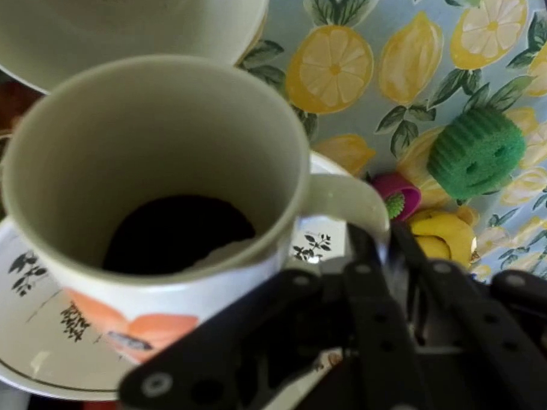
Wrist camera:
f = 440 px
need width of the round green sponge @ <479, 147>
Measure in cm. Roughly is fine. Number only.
9
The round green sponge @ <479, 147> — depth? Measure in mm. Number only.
418
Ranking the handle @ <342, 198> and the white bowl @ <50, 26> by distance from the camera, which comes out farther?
white bowl
